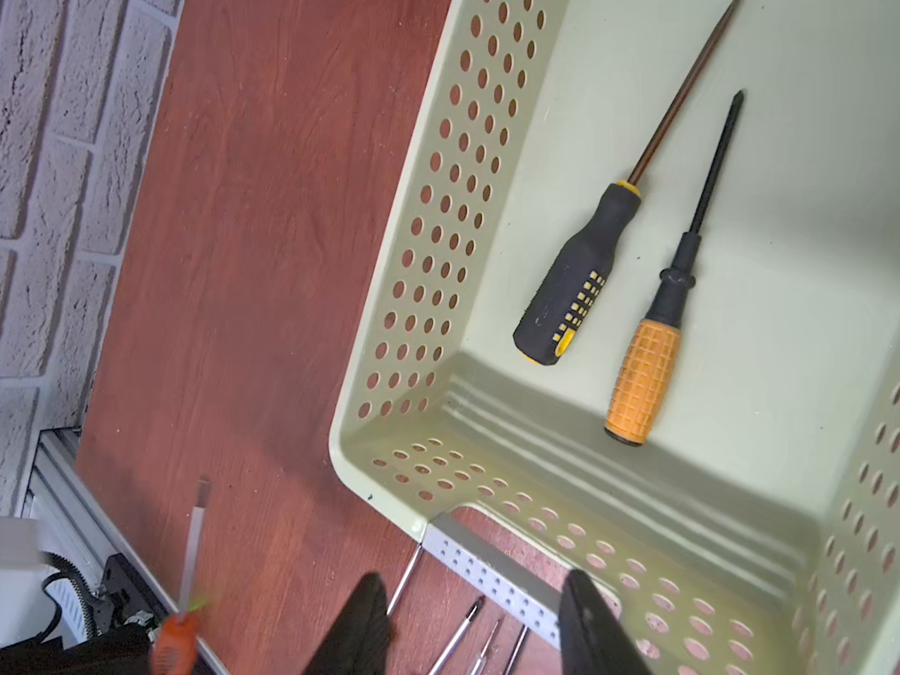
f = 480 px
With respect to the TCP, which is closer, the black shaft at (737,103) or the tan ribbed handle? the tan ribbed handle
gripper to the screwdriver at (567,291): go left or go right? right
Along the gripper's pointing direction, would the screwdriver at (567,291) lie beyond a 10 cm advance? Yes or no? yes
